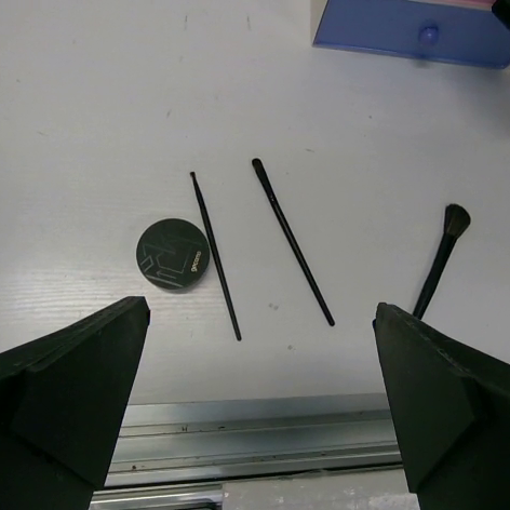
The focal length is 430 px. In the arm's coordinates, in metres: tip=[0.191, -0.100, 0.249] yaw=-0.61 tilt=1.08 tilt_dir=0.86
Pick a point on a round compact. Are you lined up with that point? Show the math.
Round compact: pixel (173, 253)
Where the gripper would land, going straight down: (223, 330)
Offset right in the image ≈ -0.046 m
Offset up in the image ≈ 0.063 m
Image right, in the arm's axes = (cos(yaw), sin(yaw)) = (cos(-0.61), sin(-0.61)) = (0.820, -0.573)
Image up, in the arm's axes = (-sin(yaw), cos(yaw)) = (0.573, 0.820)
Move = offset right × image right + offset up × image up = -0.046 × (0.820, -0.573) + 0.063 × (0.573, 0.820) = (-0.002, 0.078) m
Target = tip + move = (0.191, -0.100) + (-0.002, 0.078) = (0.189, -0.022) m
Distance to move = √((-0.002)² + 0.078²) = 0.078 m
Lined up (within 0.02 m)? 0.078 ≥ 0.02, so no
